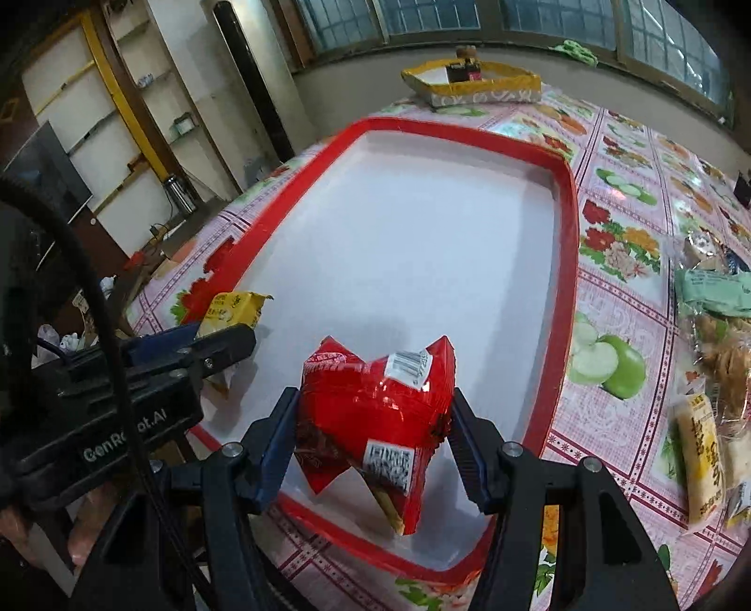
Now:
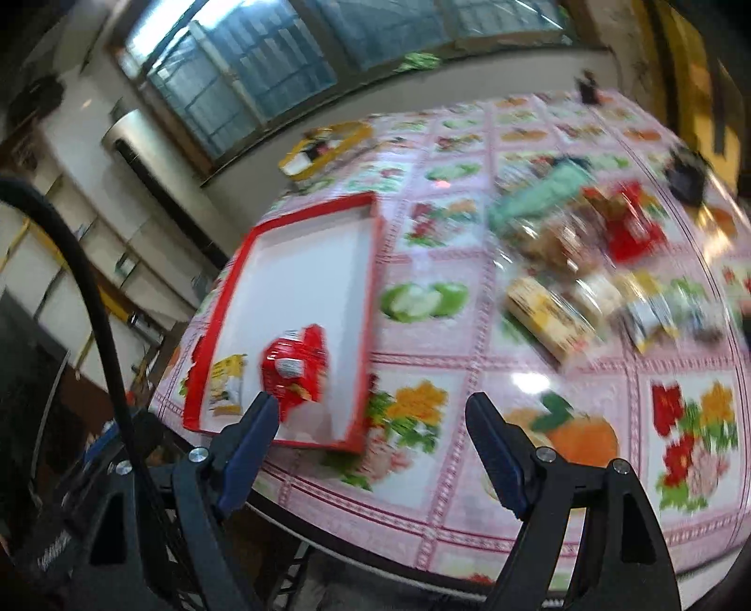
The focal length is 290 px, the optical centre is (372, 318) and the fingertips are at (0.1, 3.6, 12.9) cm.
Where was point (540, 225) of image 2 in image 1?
[727, 335]
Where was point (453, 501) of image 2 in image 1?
out of view
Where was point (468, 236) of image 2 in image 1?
[650, 286]
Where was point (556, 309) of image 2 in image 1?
[715, 457]
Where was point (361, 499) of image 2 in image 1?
out of view
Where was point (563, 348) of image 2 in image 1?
[704, 511]
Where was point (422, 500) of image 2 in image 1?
out of view
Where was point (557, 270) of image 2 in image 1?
[728, 405]
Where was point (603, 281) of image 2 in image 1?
out of view
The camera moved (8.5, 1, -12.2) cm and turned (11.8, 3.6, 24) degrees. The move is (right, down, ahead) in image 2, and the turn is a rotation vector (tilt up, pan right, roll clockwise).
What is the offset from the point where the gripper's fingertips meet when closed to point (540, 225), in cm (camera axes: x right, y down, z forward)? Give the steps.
In image 1: (727, 335)
Lens distortion: too large to triangulate
Depth by eye ≈ 21.6 cm
Right of the camera ≈ 14.9 cm
Down from the camera ≈ -8.2 cm
From the fingertips = (right, down, depth) − fingertips = (14.9, -8.2, 21.6) − (0.1, 3.6, 12.9) = (14.8, -11.8, 8.7) cm
Would the fingertips close on that exact spot? no
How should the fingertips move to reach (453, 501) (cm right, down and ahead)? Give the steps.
In image 1: out of view, so can't triangulate
Depth by eye ≈ 15.1 cm
Right of the camera ≈ 5.1 cm
Down from the camera ≈ 11.4 cm
From the fingertips = (right, down, depth) − fingertips = (5.1, 11.4, 15.1) − (0.1, 3.6, 12.9) = (5.0, 7.8, 2.2) cm
Would the fingertips close on that exact spot? no
